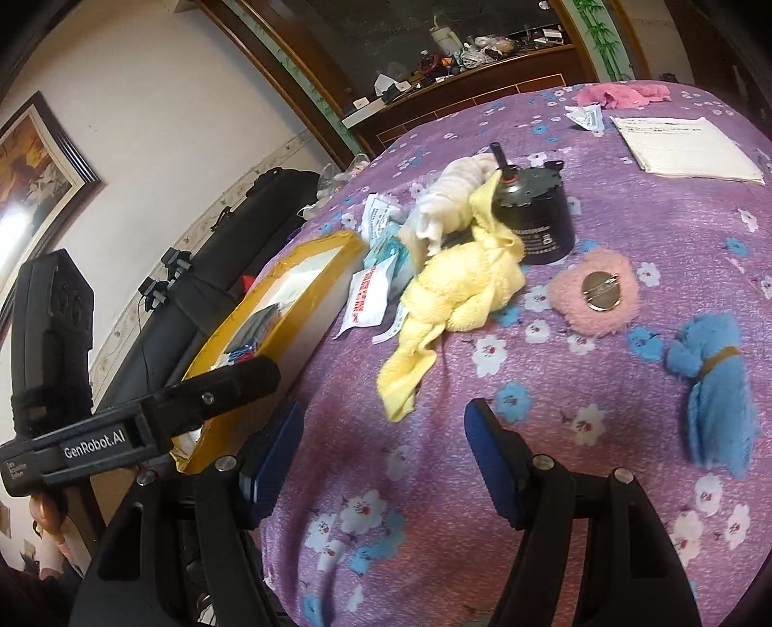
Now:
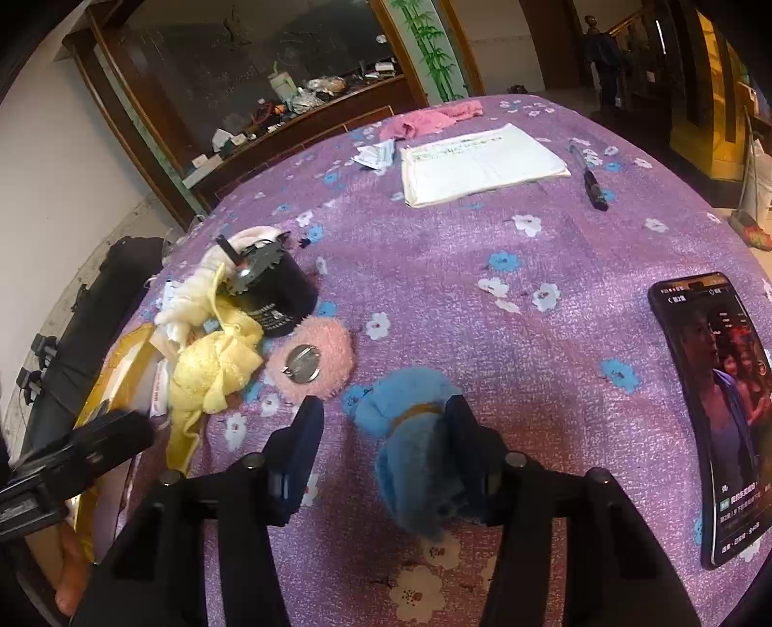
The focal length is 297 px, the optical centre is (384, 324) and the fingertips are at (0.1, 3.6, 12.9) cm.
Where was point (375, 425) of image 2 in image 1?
[687, 363]
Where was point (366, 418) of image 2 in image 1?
[679, 355]
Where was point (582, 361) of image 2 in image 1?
out of view
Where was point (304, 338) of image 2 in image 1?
[602, 265]
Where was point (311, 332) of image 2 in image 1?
[609, 261]
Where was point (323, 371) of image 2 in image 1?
[623, 302]
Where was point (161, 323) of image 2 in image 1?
[413, 218]
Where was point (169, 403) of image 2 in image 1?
[403, 310]
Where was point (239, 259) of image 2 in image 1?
[510, 174]
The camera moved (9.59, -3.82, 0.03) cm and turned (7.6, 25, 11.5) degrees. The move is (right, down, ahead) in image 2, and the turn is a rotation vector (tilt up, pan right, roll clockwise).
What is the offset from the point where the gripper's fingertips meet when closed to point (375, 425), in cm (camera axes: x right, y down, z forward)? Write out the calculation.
Match in image 1: (687, 363)
Lens distortion: too large to triangulate
Depth ≈ 12.8 cm
Right of the camera = (x - centre x) × depth / focal length = (375 - 384) × 12.8 / 297 = -0.4 cm
Down from the camera = (y - centre y) × depth / focal length = (425 - 324) × 12.8 / 297 = 4.4 cm
Offset = (right, down, depth) - fingertips = (-0.4, 4.4, 12.8) - (0.1, 3.6, 12.9) = (-0.5, 0.8, -0.1) cm
Between the fingers? yes
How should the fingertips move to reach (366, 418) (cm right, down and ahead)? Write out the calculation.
Match in image 1: (679, 355)
Lens distortion: too large to triangulate
Depth ≈ 13.4 cm
Right of the camera ≈ -0.9 cm
Down from the camera ≈ 4.4 cm
Offset = (right, down, depth) - fingertips = (-0.9, 4.4, 13.4) - (0.1, 3.6, 12.9) = (-1.0, 0.8, 0.5) cm
Between the fingers? yes
